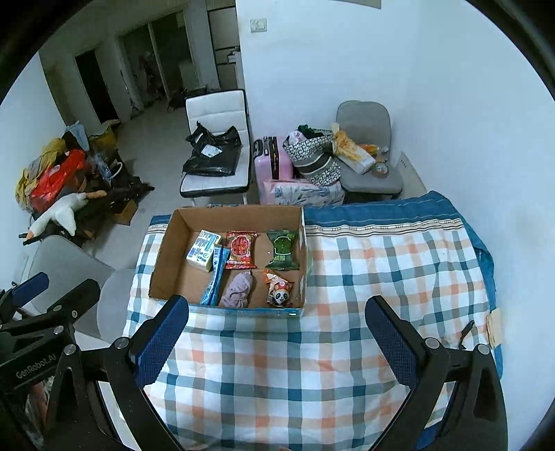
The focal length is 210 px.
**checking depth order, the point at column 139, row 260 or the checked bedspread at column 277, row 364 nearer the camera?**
checked bedspread at column 277, row 364

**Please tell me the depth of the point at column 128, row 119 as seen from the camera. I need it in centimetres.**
324.9

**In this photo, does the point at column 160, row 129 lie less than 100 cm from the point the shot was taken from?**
No.

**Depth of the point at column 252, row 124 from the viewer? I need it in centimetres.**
130.9

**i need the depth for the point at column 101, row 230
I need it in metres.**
1.615

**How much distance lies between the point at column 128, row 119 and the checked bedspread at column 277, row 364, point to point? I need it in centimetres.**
503.8

